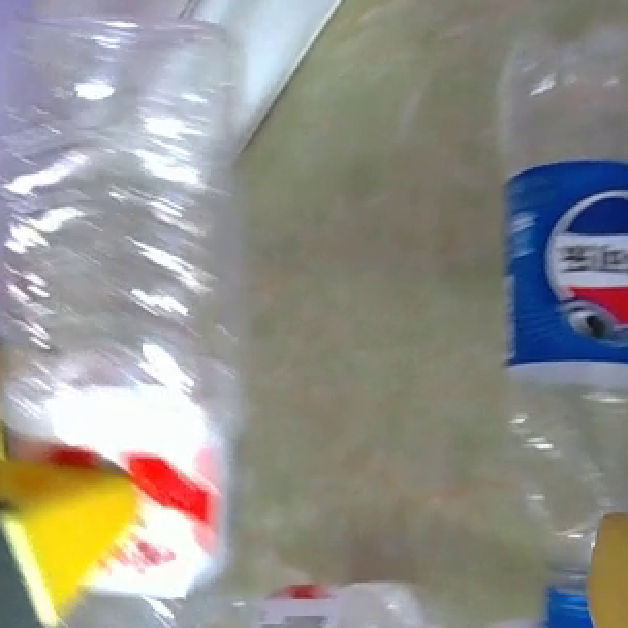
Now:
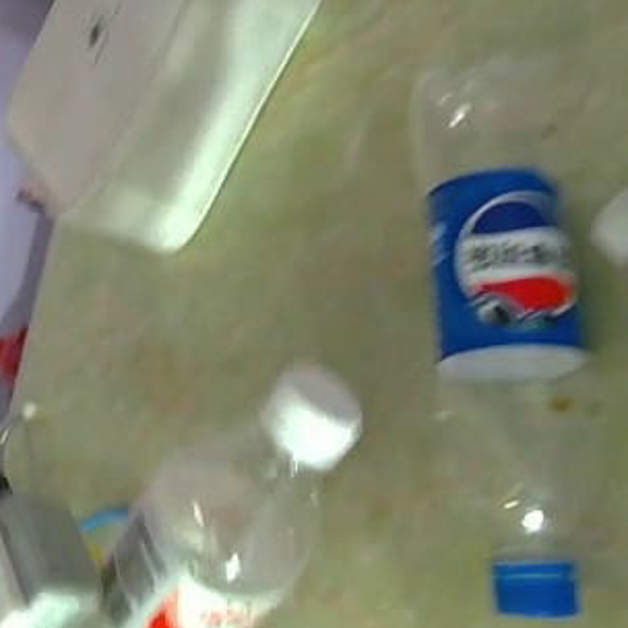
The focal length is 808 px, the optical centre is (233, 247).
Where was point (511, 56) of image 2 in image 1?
[602, 28]
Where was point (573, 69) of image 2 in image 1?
out of view
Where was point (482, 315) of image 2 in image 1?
[572, 323]
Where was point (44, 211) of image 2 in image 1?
hidden
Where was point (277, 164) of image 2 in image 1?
[320, 116]
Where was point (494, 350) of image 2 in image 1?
[574, 363]
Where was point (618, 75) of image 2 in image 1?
out of view
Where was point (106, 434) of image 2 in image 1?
hidden
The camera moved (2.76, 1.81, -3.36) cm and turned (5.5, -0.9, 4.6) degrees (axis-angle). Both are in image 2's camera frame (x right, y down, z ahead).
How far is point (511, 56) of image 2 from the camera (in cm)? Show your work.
Same point in image 1: (602, 28)
Lens distortion: small
With the camera's turn undone = (602, 28) rotated by (-5.5, 0.9, -4.6) degrees = (593, 79)
Disparity in x = 593 - 511 = 82 px
Pixels from centre = 593 - 233 = 360 px
Depth = (focal length * move right - pixels from centre * move ahead) / disparity = (808 * 2.76 - 360 * (-3.36)) / 82 = (2230.08 - (-1209.6)) / 82 = 3439.68 / 82 = 41.9 cm
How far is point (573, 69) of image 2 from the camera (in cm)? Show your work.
Same point in image 1: out of view, so can't triangulate
Depth ≈ 38.2 cm
